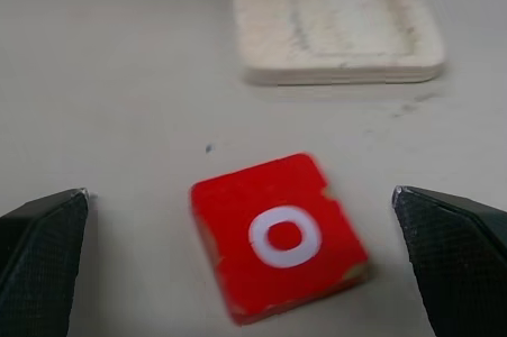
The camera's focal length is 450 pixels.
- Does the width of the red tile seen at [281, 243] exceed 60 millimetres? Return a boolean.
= false
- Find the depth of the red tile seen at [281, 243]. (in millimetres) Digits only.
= 93
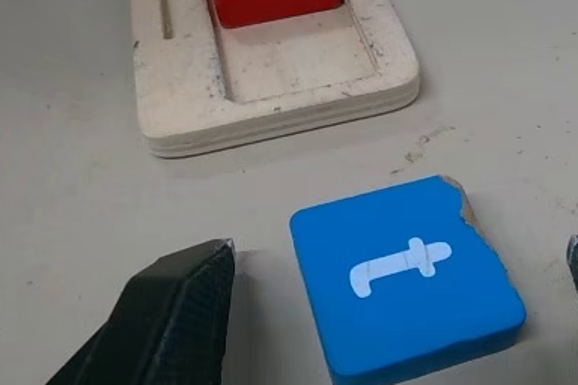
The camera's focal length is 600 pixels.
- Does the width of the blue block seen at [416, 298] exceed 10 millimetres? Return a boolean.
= true
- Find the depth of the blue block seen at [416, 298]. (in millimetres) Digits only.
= 90
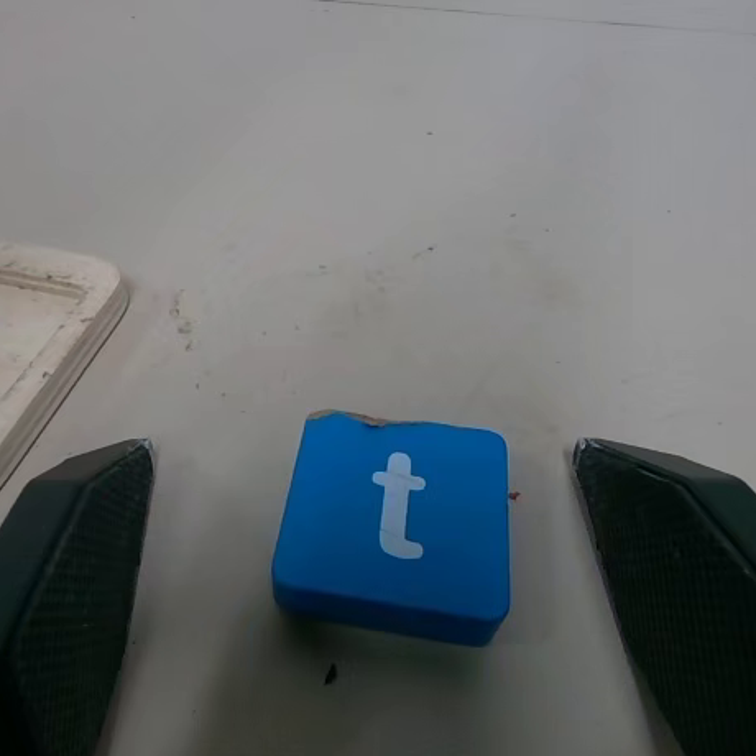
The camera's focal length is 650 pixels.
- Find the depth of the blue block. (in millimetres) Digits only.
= 87
